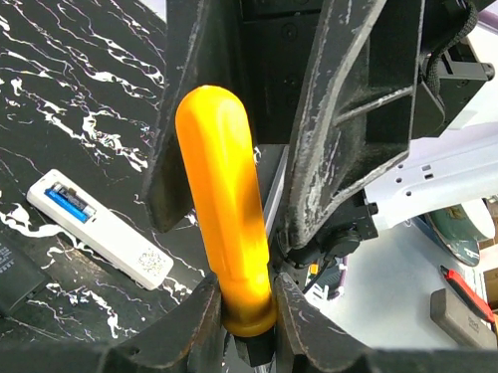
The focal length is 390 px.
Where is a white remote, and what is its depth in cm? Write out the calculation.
Location: (54, 194)
Edges: (38, 182), (164, 278)
Span in the image = √((164 - 38)² + (278 - 182)²) = 158 px
Real span ≈ 14.7 cm
Depth = focal length · real span / span in the image = 390 · 14.7 / 158 = 36.3 cm
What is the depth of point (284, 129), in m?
0.166
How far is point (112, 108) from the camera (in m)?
0.464
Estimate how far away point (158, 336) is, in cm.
8.3
